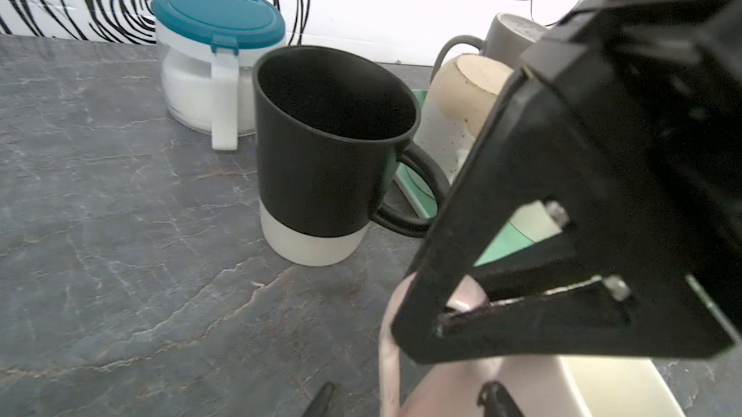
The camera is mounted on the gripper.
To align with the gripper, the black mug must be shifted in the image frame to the right.
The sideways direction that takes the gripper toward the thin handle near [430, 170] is right.
